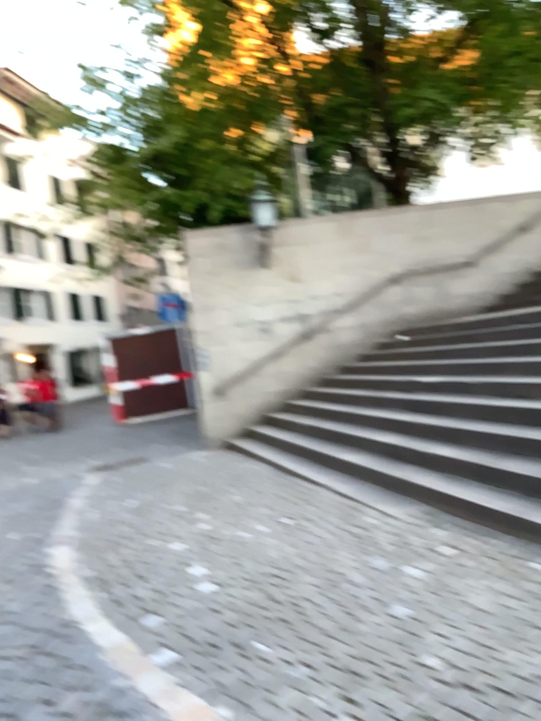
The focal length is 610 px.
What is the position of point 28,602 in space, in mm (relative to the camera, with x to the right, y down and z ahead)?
(-1524, 1582, 3836)

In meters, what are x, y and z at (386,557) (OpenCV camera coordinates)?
(0.70, 1.24, 3.65)

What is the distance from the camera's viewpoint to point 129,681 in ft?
9.08

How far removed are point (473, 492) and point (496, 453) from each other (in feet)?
1.89

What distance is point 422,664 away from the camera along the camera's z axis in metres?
2.45

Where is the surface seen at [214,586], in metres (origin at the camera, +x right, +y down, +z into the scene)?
(-0.33, 1.41, 3.66)

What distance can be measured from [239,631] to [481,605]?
3.90 feet

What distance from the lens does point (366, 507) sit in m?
4.58

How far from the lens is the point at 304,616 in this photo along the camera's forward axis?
3.07 m

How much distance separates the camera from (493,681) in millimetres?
2256

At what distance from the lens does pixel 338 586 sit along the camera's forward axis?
336 centimetres

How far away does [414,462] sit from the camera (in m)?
4.94

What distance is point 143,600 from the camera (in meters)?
3.66

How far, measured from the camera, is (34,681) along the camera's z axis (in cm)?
290

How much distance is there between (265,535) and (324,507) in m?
0.59
